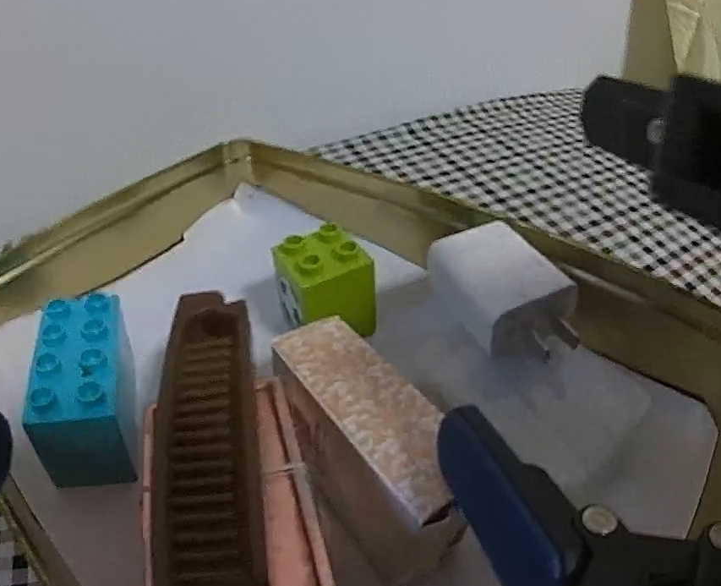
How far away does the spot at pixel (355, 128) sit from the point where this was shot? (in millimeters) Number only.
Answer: 414
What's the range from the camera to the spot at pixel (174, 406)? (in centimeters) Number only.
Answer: 12.4
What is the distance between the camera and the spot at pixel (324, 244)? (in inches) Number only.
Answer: 8.6
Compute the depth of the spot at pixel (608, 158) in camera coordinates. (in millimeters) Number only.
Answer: 374
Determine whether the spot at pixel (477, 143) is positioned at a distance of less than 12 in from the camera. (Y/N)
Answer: N
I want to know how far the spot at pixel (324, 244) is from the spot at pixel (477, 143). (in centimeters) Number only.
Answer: 23.2
